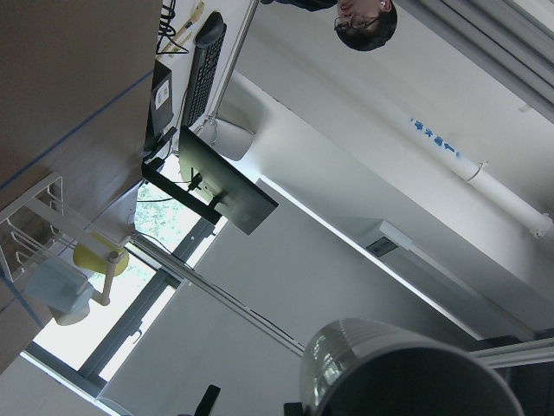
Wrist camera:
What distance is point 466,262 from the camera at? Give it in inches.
Depth: 101.2 inches.
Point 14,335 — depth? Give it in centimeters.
Its depth is about 100.7 centimeters.
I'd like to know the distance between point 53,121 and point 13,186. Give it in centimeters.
roughly 11.4 centimeters
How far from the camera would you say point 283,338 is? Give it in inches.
Roughly 55.0 inches.
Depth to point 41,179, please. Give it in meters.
That's 0.640 meters.
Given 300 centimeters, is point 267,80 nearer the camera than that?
yes
